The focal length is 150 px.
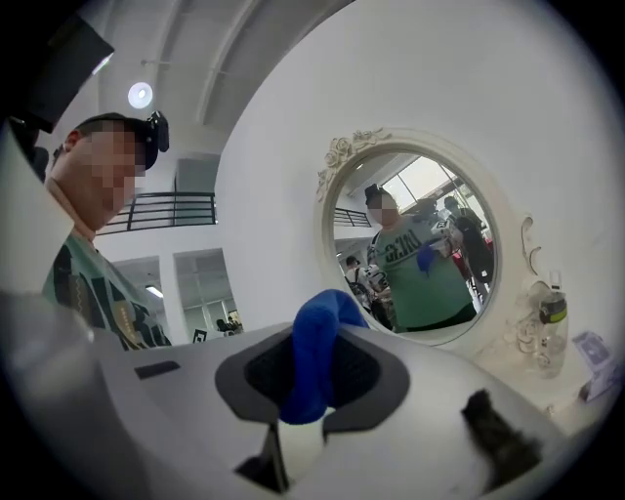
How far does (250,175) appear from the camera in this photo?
108.7 cm

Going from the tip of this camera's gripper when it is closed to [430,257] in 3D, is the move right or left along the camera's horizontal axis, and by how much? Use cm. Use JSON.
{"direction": "right", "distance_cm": 30.8}

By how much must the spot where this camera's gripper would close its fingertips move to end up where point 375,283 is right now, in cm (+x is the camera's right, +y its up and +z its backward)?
(20.2, -6.1, -33.8)

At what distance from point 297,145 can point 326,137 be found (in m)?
0.196

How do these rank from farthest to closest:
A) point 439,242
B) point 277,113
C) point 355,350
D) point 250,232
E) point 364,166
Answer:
point 250,232
point 277,113
point 364,166
point 439,242
point 355,350

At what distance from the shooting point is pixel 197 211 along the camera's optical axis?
2500 millimetres

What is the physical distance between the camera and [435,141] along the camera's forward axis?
23.9 centimetres

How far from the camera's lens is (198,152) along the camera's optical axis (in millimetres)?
3002

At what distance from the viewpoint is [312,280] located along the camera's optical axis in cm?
64.3

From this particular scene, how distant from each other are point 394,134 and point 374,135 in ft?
0.177

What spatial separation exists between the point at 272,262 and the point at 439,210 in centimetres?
84.6

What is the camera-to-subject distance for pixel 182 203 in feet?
7.770

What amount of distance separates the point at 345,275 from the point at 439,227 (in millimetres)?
338

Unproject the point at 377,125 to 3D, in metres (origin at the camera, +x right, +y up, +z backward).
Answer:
(0.182, 0.356, -0.335)

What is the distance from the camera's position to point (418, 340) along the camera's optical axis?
32.2 centimetres

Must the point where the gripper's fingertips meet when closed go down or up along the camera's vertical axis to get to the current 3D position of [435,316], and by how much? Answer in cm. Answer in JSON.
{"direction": "down", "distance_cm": 13.3}

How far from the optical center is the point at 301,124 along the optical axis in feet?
1.952

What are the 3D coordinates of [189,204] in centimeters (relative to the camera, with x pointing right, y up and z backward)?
(-257.7, 90.1, -244.9)

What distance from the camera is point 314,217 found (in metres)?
0.535

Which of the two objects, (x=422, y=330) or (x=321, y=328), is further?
(x=422, y=330)

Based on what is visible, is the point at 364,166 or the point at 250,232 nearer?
the point at 364,166

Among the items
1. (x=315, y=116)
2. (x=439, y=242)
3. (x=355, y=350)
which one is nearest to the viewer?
(x=355, y=350)

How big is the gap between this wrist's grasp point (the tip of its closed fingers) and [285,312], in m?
0.830

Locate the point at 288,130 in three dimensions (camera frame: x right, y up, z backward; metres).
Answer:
(-0.142, 0.643, -0.672)

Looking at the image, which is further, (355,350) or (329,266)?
(329,266)

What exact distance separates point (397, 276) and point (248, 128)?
1712mm

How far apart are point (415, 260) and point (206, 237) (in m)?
2.808
